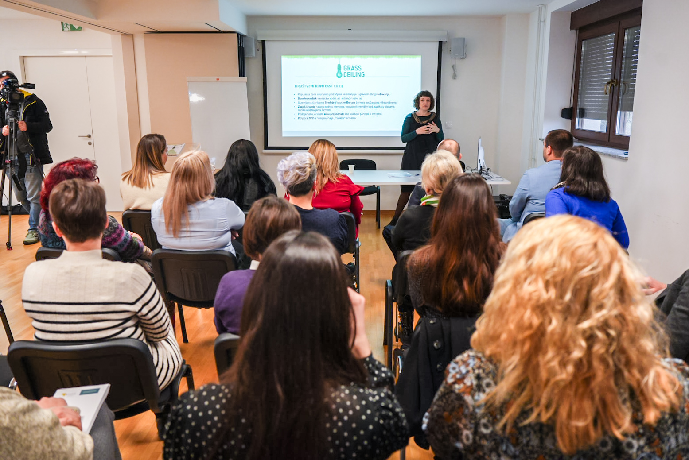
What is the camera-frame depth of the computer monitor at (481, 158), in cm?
517.2
